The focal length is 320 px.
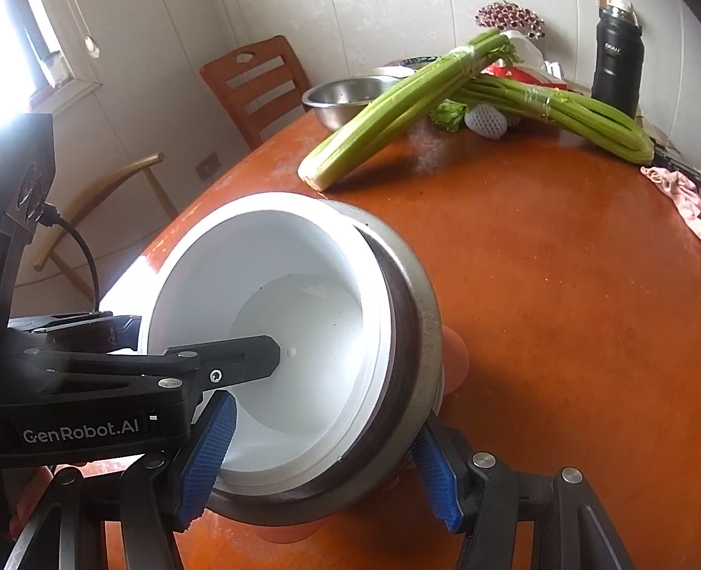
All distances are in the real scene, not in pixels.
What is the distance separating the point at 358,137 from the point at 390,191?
0.068 meters

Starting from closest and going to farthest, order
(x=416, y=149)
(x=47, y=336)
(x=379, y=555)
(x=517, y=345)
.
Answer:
(x=47, y=336), (x=379, y=555), (x=517, y=345), (x=416, y=149)

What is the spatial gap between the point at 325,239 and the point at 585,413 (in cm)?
20.5

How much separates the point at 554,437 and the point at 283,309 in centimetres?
18.5

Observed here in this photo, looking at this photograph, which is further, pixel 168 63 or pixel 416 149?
pixel 168 63

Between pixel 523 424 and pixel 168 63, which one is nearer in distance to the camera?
pixel 523 424

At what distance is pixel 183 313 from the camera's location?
0.414ft

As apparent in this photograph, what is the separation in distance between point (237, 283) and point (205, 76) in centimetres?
95.2

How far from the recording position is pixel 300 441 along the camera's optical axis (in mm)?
115

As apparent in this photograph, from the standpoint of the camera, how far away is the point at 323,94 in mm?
458

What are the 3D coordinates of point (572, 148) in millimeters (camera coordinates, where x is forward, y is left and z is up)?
(375, -348, 218)

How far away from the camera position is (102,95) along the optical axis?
622 mm

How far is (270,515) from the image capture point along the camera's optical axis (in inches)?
3.43

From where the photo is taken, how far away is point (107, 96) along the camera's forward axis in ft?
2.101

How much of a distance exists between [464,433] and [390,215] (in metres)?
0.213

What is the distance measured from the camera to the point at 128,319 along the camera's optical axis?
0.142m

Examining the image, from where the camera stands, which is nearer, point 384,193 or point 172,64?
point 384,193

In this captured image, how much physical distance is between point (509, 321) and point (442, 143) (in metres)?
0.285

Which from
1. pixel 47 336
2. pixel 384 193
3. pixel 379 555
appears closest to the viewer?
pixel 47 336

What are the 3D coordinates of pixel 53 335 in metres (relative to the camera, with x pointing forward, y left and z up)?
(0.098, 0.137, -0.020)

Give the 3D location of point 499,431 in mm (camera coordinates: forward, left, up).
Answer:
(169, -95, -88)

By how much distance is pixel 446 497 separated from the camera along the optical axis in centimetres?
6.6

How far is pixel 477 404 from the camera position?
0.599 ft
